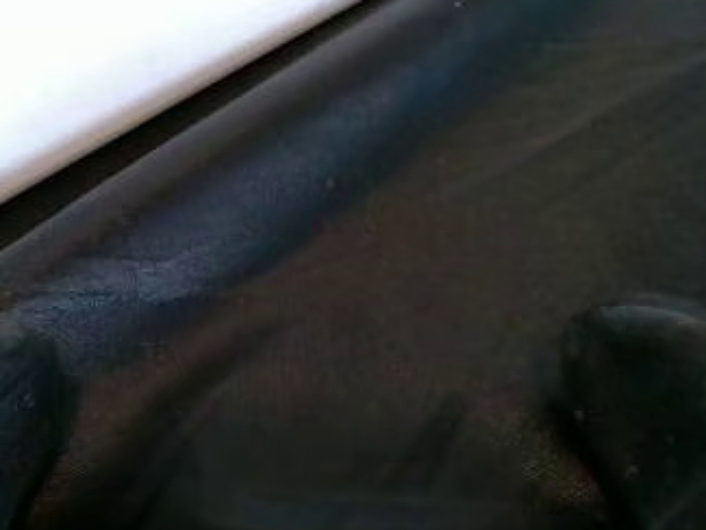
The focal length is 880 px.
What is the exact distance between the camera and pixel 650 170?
145 millimetres

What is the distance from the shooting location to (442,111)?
151mm

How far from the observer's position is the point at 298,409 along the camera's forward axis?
0.342ft

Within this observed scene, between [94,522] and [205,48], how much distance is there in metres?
0.081

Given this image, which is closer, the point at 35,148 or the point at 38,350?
the point at 38,350

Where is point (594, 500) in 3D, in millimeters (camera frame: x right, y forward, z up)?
(25, 97, -25)

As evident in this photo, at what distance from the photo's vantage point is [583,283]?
4.79 inches

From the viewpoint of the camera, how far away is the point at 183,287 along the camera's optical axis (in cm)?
11.4

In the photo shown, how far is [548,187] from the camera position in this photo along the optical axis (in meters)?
0.142

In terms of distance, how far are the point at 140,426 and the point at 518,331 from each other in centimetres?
5.0

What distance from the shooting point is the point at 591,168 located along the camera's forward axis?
14.5 centimetres

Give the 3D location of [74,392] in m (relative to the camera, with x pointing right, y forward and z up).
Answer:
(-0.033, 0.101, -0.015)

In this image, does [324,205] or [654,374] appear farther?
[324,205]

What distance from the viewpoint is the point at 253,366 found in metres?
0.107

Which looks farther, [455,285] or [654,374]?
[455,285]

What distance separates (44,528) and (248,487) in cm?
2.3

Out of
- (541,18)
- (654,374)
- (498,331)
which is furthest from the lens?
(541,18)

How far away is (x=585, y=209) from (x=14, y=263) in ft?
0.275

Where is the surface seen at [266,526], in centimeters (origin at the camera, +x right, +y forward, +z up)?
(-1.0, 9.5, -2.8)

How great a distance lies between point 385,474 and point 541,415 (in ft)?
0.063

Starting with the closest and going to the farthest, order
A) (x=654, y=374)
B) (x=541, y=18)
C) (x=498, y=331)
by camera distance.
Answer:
1. (x=654, y=374)
2. (x=498, y=331)
3. (x=541, y=18)

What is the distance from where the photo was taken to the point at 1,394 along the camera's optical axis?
0.239 feet
